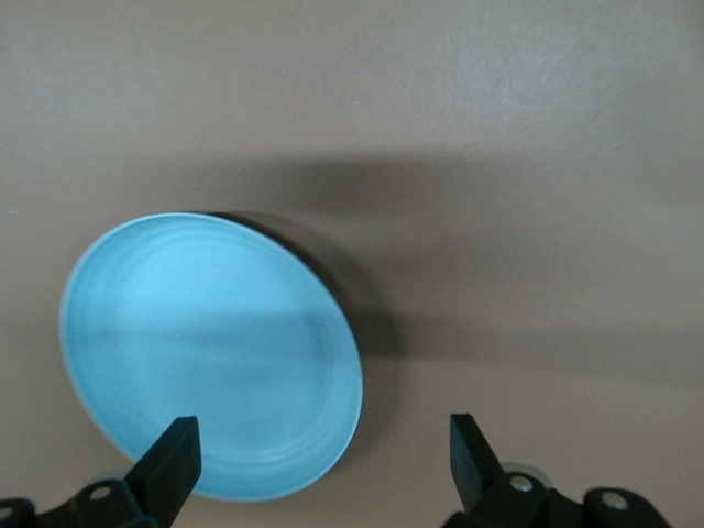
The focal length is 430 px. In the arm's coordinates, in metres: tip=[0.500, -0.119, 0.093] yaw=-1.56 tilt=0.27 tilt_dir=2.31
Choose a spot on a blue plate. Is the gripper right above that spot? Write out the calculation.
Blue plate: at (191, 316)
Going straight down, the gripper lands at: (369, 315)
Error right in the image: about -0.118 m
Error up in the image: about -0.008 m
Image right, in the arm's axes = (cos(yaw), sin(yaw)) = (cos(-1.56), sin(-1.56)) = (0.011, -1.000)
Image up, in the arm's axes = (-sin(yaw), cos(yaw)) = (1.000, 0.011)
Move = error right * image right + error up * image up = -0.118 * (0.011, -1.000) + (-0.008) * (1.000, 0.011) = (-0.009, 0.118) m
New position = tip + move = (0.500, -0.119) + (-0.009, 0.118) = (0.491, -0.001) m
Length of the move = sqrt((-0.009)^2 + 0.118^2) = 0.118 m
Lined up (within 0.02 m)? 0.118 >= 0.02, so no
